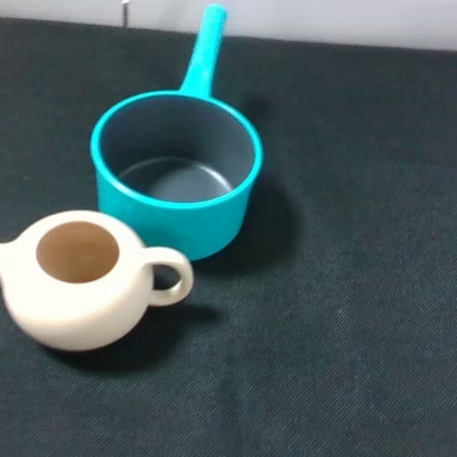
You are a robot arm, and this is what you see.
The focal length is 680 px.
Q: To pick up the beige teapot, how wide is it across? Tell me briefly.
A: About 0.086 m across.
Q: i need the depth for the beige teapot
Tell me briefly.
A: The camera is 0.390 m from the beige teapot.
